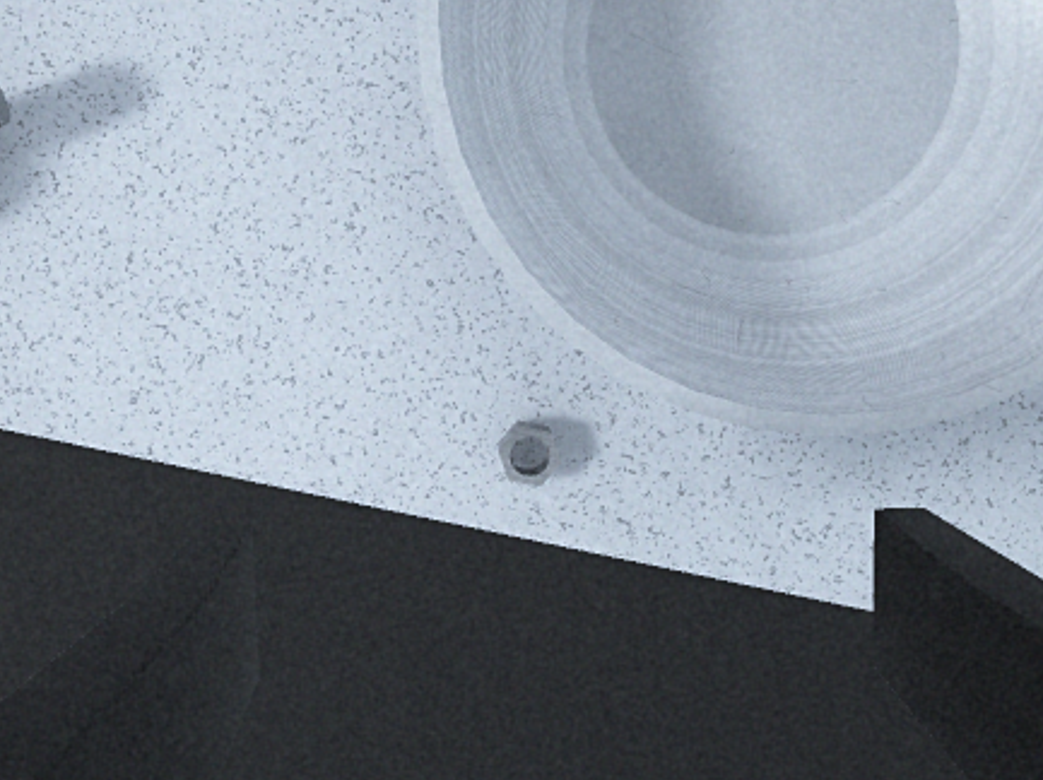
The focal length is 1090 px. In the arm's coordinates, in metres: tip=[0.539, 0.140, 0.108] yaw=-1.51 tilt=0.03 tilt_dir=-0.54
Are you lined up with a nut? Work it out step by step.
Nut: pixel (535, 473)
Spot straight below the gripper: (524, 467)
Offset right in the picture ≈ 0.002 m
Offset up in the picture ≈ 0.000 m
Picture right, in the arm's axes = (cos(yaw), sin(yaw)) = (cos(-1.51), sin(-1.51)) = (0.061, -0.998)
Picture up, in the arm's axes = (-sin(yaw), cos(yaw)) = (0.998, 0.061)
Move = offset right * picture right + offset up * picture up = 0.002 * (0.061, -0.998) + 0.000 * (0.998, 0.061) = (0.000, -0.002) m
Goal = tip + move = (0.539, 0.140) + (0.000, -0.002) = (0.539, 0.138) m
Distance to move = sqrt(0.000^2 + (-0.002)^2) = 0.002 m
Lined up (within 0.02 m)? 0.002 < 0.02, so yes
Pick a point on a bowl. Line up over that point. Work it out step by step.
Bowl: pixel (841, 39)
Spot straight below the gripper: (524, 467)
Offset right in the picture ≈ 0.054 m
Offset up in the picture ≈ 0.072 m
Picture right, in the arm's axes = (cos(yaw), sin(yaw)) = (cos(-1.51), sin(-1.51)) = (0.061, -0.998)
Picture up, in the arm's axes = (-sin(yaw), cos(yaw)) = (0.998, 0.061)
Move = offset right * picture right + offset up * picture up = 0.054 * (0.061, -0.998) + 0.072 * (0.998, 0.061) = (0.075, -0.050) m
Goal = tip + move = (0.539, 0.140) + (0.075, -0.050) = (0.614, 0.090) m
Distance to move = sqrt(0.075^2 + (-0.050)^2) = 0.090 m
Lined up before the move (within 0.02 m)? 0.090 >= 0.02, so no
